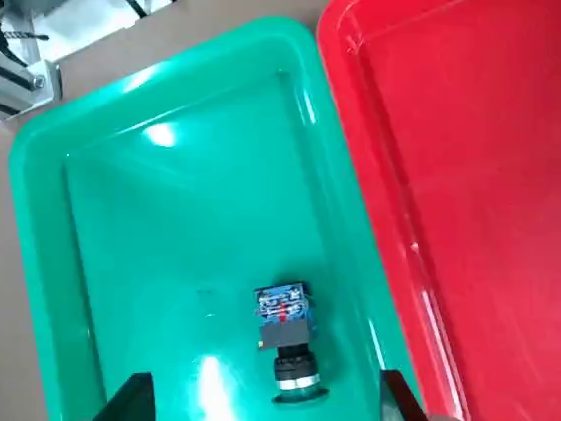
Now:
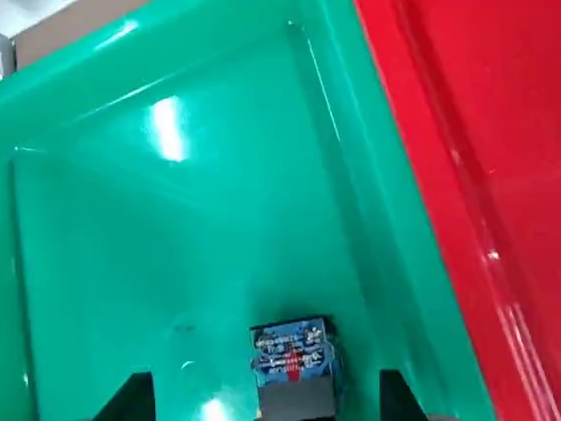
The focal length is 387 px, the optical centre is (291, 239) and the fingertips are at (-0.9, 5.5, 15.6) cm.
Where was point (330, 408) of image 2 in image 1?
[306, 339]
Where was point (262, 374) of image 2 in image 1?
[262, 319]
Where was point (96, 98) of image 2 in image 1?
[129, 120]
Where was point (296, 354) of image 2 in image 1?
[284, 306]
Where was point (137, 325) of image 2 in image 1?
[170, 288]
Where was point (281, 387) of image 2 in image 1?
[275, 327]
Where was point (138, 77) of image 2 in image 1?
[162, 106]
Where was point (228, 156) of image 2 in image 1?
[232, 165]
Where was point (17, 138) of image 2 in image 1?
[67, 150]
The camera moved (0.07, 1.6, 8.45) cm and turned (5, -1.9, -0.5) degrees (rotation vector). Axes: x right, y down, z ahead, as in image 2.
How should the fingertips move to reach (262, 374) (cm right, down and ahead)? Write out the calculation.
Same point in image 1: (262, 319)
Lens distortion: small, but there's too little parallax to triangulate reliably
Estimated depth ≈ 16.2 cm
Right of the camera = (x - centre x) × depth / focal length = (262 - 291) × 16.2 / 387 = -1.2 cm
Down from the camera = (y - centre y) × depth / focal length = (374 - 239) × 16.2 / 387 = 5.7 cm
From the fingertips = (right, down, depth) - fingertips = (-1.2, 5.7, 16.2) - (-0.9, 5.5, 15.6) = (-0.3, 0.2, 0.6) cm
Between the fingers? maybe
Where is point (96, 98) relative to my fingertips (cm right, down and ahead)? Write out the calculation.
Same point in image 1: (129, 120)
Lens distortion: small
With the camera's turn undone = (129, 120) rotated by (-5, 1.9, 0.5) degrees = (148, 156)
Disparity in y = 156 - 98 = 58 px
Pixels from centre = 156 - 239 = -83 px
Depth = (focal length × move down - pixels from centre × move ahead) / disparity = (387 × 1.6 - (-83) × 8.45) / 58 = (619.2 - (-701.35)) / 58 = 1320.55 / 58 = 22.8 cm
Right of the camera = (x - centre x) × depth / focal length = (96 - 291) × 22.8 / 387 = -11.5 cm
Down from the camera = (y - centre y) × depth / focal length = (98 - 239) × 22.8 / 387 = -8.3 cm
From the fingertips = (right, down, depth) - fingertips = (-11.5, -8.3, 22.8) - (-0.9, 5.5, 15.6) = (-10.6, -13.8, 7.2) cm
Between the fingers? no
